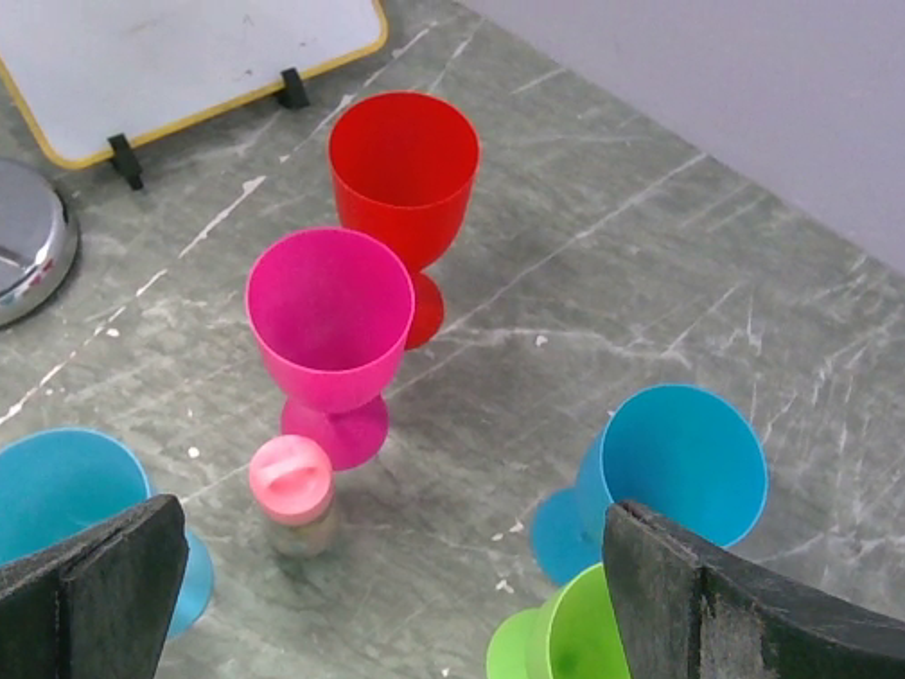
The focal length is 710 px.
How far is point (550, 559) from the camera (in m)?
0.48
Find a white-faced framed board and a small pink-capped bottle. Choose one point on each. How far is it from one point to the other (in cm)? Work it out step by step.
White-faced framed board: at (94, 70), depth ≈ 52.1 cm
Small pink-capped bottle: at (289, 467), depth ≈ 34.7 cm
Difference across the image ≈ 33.7 cm
Depth difference = 52.1 − 34.7 = 17.4 cm
Straight-line distance = √(difference across the image² + depth difference²) = √(33.7² + 17.4²) = 37.9 cm
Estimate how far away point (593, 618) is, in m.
0.37
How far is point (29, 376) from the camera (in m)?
0.49
